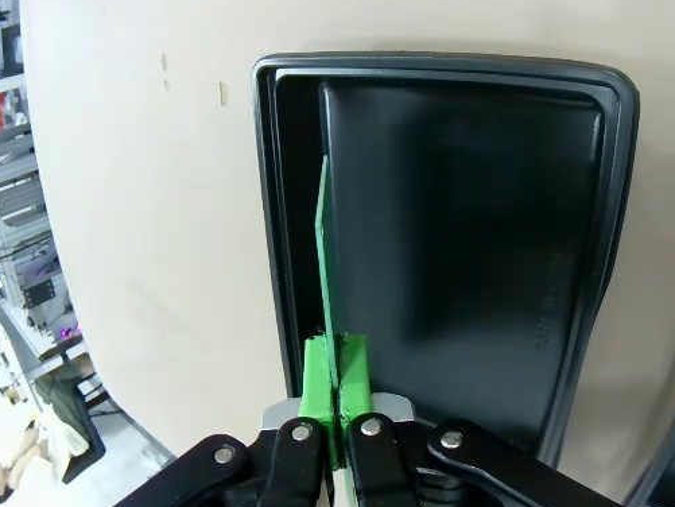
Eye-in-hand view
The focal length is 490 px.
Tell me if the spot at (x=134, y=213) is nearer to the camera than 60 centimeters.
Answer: yes
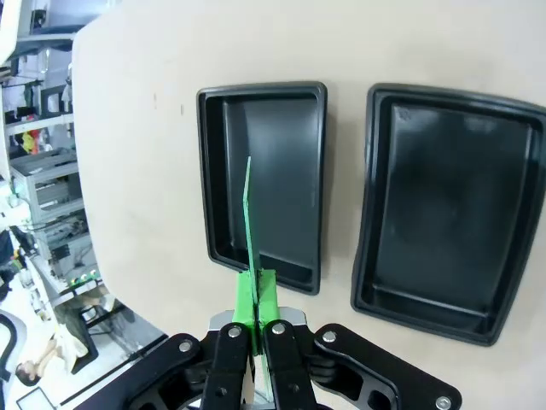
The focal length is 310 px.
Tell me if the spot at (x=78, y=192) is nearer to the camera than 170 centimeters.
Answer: no
